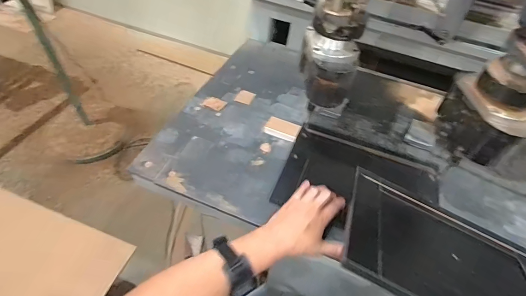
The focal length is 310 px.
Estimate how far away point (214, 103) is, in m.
0.701
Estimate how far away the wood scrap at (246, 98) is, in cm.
72.9
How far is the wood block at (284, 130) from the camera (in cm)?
65.5
